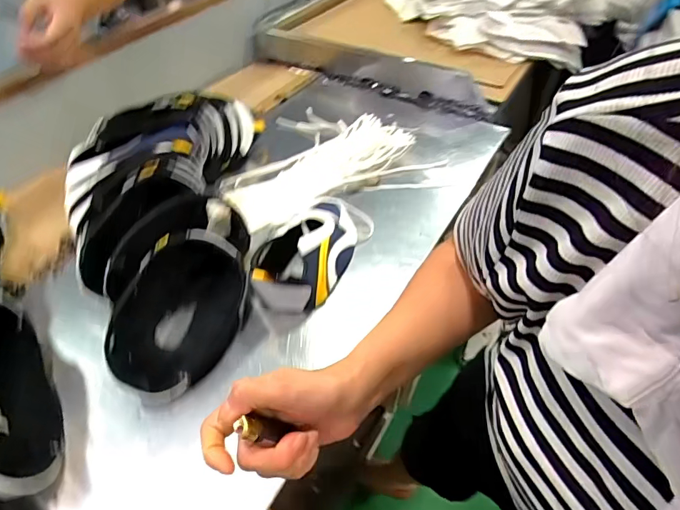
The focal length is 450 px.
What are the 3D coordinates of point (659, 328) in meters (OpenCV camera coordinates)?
(0.136, 0.032, 0.203)

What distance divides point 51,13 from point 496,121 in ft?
2.882

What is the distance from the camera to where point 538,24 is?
3.864ft

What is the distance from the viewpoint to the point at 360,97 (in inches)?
43.05

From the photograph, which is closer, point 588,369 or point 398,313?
point 588,369

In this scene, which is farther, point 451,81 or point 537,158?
point 451,81

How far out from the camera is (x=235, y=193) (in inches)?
30.99

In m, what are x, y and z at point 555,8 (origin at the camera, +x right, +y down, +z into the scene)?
(0.547, -0.630, 1.193)

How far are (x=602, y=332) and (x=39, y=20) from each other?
87.8cm

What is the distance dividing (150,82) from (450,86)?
0.976 metres

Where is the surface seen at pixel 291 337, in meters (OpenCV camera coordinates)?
(-0.068, 0.114, 0.617)

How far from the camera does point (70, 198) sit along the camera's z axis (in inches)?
25.82

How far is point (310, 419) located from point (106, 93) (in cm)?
144.1

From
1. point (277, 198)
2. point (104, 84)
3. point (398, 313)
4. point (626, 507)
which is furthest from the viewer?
point (104, 84)

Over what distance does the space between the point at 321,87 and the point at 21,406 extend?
89.4 cm

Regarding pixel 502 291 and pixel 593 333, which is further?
pixel 502 291

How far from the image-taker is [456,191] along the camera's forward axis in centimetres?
83.3

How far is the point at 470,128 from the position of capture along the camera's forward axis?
0.998 metres

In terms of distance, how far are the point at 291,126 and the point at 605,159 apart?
84.1 centimetres

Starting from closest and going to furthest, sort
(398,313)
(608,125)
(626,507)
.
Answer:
(608,125) < (626,507) < (398,313)

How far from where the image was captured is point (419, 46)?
1282 mm

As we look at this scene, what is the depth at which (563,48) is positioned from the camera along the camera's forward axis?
3.864 feet

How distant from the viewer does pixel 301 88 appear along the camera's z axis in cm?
109.4
